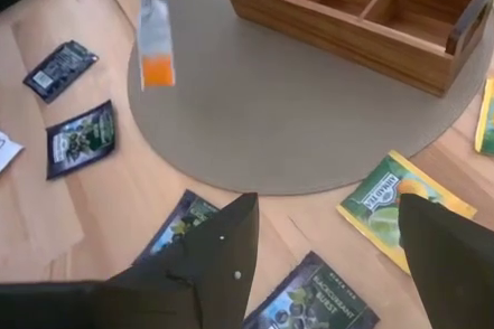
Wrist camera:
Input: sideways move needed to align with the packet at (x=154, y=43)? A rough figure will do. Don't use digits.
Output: Left by thirteen centimetres.
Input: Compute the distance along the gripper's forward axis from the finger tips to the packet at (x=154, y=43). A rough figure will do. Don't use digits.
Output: Twenty-one centimetres.
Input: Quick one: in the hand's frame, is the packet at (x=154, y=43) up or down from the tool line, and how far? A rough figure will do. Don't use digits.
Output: Up by three centimetres.
